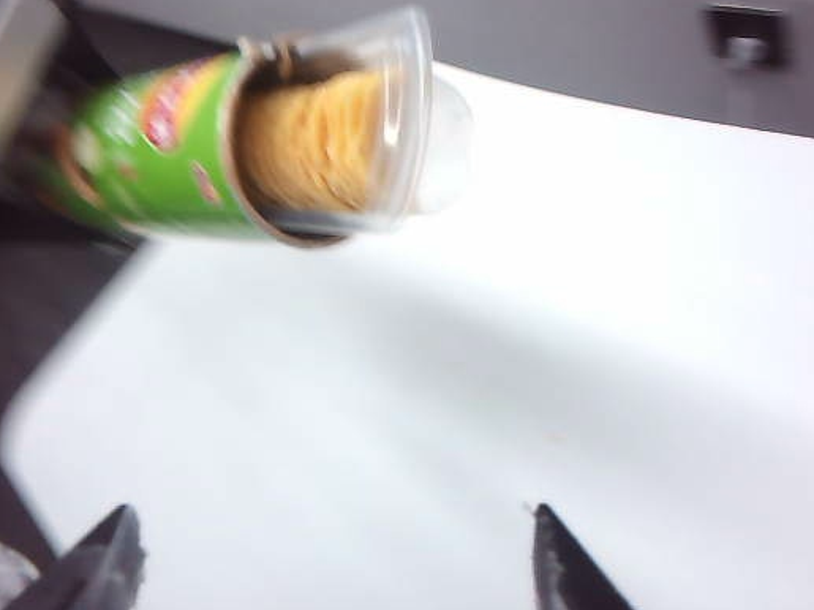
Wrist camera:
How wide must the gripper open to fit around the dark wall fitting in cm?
9.9
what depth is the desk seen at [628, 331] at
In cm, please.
39.0
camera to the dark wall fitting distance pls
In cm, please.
87.0
